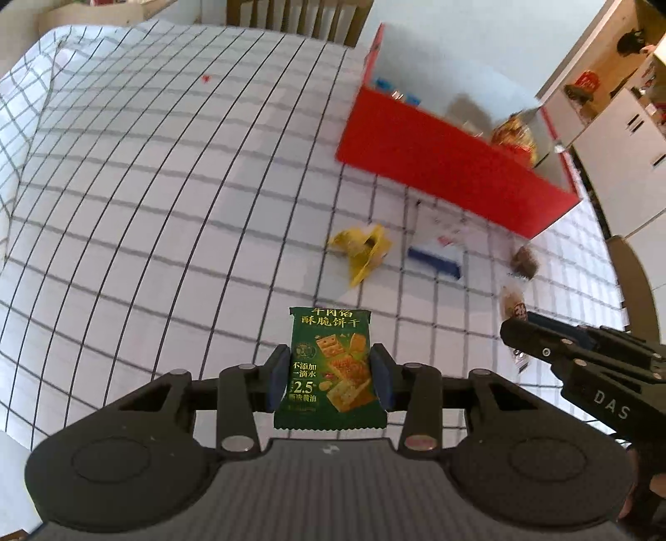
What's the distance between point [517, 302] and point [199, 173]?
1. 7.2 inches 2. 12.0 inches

2

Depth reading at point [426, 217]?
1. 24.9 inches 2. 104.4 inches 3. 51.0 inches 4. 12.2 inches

4

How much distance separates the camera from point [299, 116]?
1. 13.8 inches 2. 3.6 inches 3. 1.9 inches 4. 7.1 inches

1

